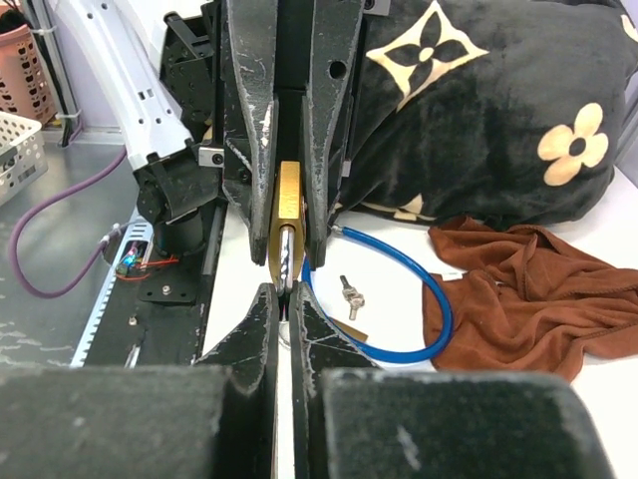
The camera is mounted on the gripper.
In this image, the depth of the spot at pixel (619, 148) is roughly 84 centimetres.
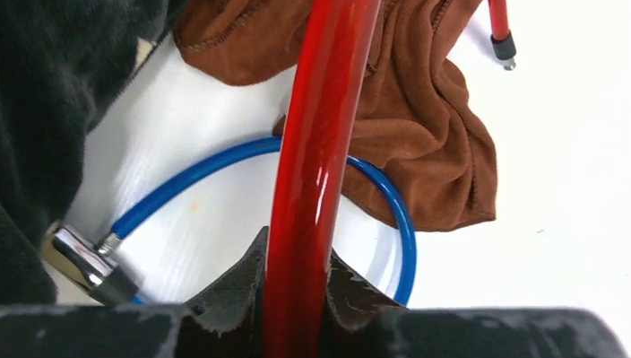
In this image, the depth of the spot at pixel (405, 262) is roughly 31 centimetres.
